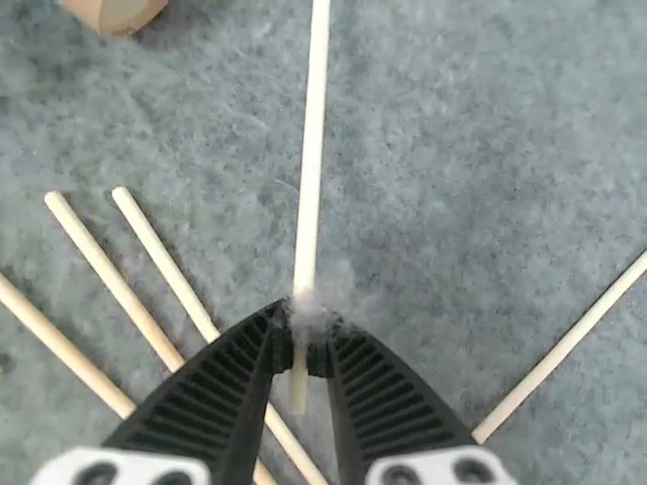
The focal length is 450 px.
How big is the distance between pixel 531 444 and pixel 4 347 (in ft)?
0.692

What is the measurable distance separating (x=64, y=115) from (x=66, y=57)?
0.83 inches

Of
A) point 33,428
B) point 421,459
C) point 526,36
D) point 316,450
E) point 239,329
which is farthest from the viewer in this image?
point 526,36

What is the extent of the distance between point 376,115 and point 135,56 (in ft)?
0.310

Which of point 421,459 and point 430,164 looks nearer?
point 421,459

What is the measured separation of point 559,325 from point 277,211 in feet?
0.454

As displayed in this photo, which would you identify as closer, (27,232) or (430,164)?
(27,232)

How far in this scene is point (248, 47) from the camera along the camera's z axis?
0.178 m

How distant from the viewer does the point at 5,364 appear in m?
0.153

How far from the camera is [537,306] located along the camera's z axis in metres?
0.207

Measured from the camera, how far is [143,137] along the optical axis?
16.7 cm

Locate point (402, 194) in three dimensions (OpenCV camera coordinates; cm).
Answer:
(2.9, -2.1, 19.2)

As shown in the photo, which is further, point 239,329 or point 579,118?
point 579,118

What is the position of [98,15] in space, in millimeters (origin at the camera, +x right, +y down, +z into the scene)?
(-74, -72, 144)

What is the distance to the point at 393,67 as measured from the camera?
19.4 centimetres

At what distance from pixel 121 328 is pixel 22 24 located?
4.41 inches

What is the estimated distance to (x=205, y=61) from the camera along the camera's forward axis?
6.84 inches

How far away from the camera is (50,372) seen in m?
0.156

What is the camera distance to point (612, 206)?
219 mm

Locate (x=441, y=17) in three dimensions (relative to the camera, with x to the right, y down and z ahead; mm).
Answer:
(47, -99, 201)

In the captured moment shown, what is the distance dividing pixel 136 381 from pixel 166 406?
0.280 feet

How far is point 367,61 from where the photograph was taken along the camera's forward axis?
191 mm

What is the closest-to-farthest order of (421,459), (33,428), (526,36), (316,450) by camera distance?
(421,459)
(33,428)
(316,450)
(526,36)
